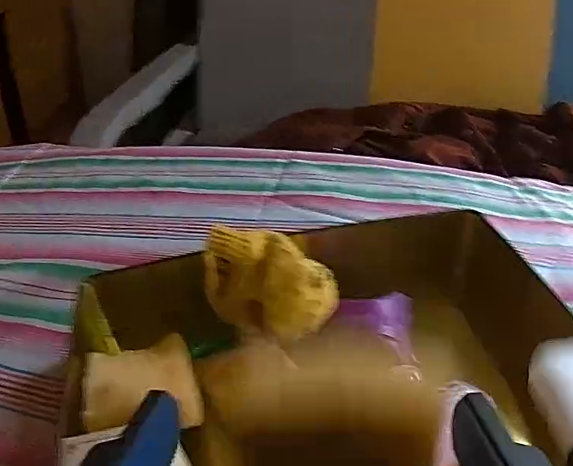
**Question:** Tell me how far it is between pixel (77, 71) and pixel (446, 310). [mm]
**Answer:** 1353 millimeters

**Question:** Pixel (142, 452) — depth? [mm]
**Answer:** 93 millimeters

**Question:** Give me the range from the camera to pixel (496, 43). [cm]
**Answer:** 84.2 centimeters

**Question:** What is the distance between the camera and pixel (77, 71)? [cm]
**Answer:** 128.4 centimeters

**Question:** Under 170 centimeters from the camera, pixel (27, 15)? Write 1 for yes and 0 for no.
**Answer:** 1

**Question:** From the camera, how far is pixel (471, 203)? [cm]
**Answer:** 42.3 centimeters

